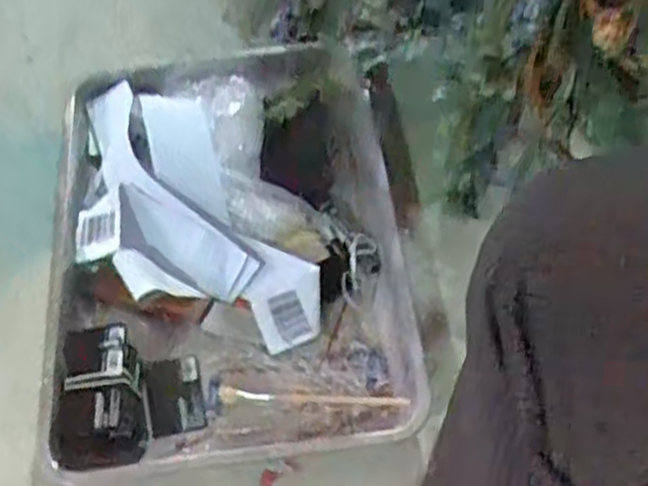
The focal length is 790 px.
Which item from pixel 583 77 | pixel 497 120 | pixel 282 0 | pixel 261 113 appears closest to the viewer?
pixel 583 77

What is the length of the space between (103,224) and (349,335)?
274 millimetres

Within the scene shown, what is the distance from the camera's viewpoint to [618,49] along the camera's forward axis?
634mm

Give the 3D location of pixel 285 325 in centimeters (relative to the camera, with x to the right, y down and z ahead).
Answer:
(-3.8, 8.0, 76.4)

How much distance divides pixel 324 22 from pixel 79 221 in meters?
0.407

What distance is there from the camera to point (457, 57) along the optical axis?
960mm

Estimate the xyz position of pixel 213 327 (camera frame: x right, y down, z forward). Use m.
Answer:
(-0.108, 0.083, 0.774)

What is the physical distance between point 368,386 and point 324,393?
0.042 metres

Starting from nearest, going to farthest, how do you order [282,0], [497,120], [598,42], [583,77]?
1. [598,42]
2. [583,77]
3. [497,120]
4. [282,0]

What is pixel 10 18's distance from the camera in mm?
1022

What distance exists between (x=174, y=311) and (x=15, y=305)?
167mm

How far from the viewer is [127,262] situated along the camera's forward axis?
2.539ft

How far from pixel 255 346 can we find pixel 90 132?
34.7 centimetres

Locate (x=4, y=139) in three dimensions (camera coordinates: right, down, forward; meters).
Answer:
(-0.393, -0.128, 0.965)

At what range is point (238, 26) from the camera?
100.0 centimetres

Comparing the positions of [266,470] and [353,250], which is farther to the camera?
[353,250]

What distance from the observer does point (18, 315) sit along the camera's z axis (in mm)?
791

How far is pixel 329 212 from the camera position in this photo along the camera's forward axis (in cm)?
83.3

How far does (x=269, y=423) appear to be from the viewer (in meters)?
0.718

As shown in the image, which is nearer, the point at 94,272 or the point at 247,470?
the point at 247,470

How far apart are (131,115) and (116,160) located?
0.181 ft

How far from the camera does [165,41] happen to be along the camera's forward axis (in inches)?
42.68
